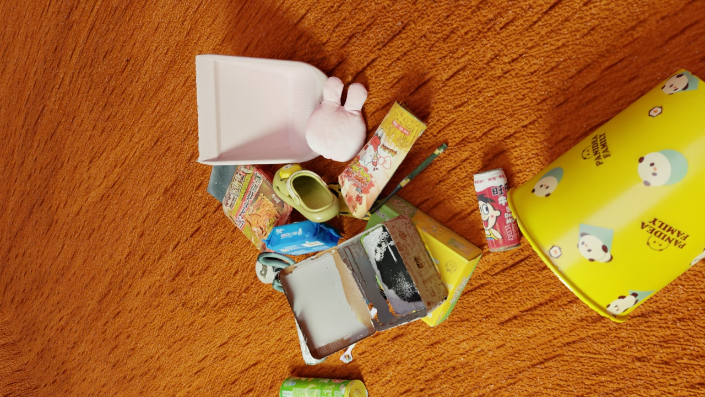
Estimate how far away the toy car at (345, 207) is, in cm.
103.5
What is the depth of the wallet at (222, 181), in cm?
127.2
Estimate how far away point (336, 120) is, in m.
0.97
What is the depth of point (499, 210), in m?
0.82
